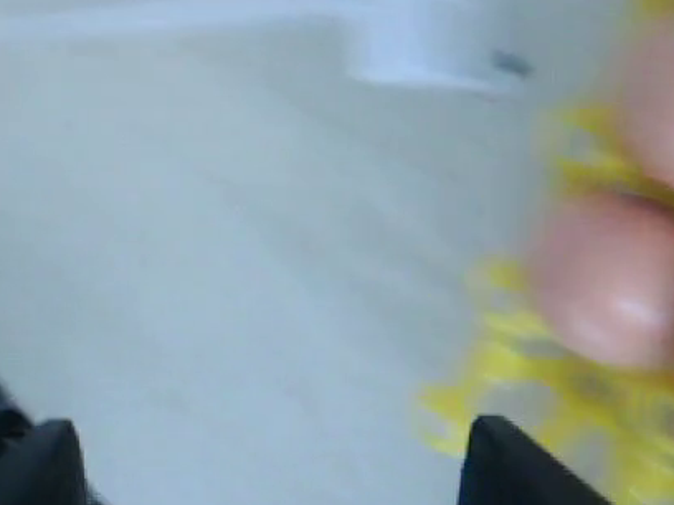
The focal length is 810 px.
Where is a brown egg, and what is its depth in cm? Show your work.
Position in the image: (623, 284)
Endpoints: (594, 360), (647, 202)
Apparent size = sqrt((647 - 594)^2 + (360 - 202)^2) = 167 px
Real size: about 4.0 cm
Distance from the camera = focal length * real size / apparent size = 810 * 4.0 / 167 = 19.4 cm
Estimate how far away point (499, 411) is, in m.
0.271
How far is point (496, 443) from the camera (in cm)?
10.4
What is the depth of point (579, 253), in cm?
19.3
